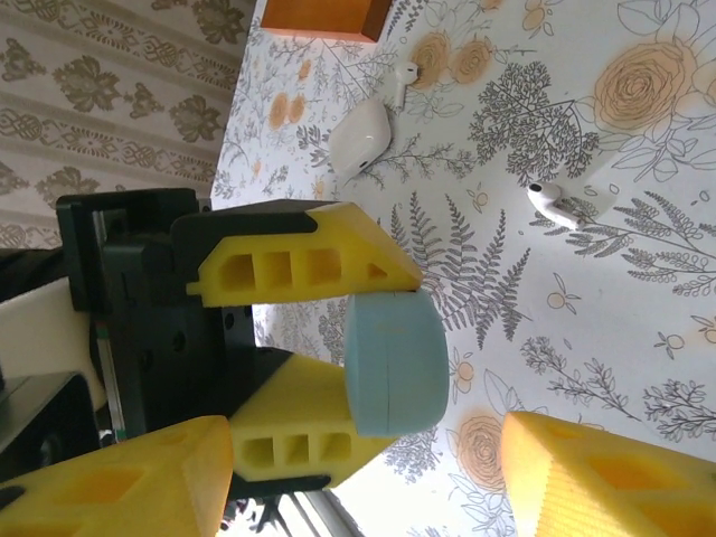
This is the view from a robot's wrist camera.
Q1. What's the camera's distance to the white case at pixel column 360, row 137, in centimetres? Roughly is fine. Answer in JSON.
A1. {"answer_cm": 32}

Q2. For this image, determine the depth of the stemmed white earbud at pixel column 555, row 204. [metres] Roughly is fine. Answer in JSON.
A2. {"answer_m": 0.22}

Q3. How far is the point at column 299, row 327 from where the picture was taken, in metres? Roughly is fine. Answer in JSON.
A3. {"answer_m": 0.39}

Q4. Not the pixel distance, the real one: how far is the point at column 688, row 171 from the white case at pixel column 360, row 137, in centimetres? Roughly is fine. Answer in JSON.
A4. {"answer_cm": 21}

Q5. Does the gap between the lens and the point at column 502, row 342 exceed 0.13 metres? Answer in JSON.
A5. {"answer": true}

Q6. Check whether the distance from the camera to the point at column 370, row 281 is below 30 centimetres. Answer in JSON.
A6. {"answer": true}

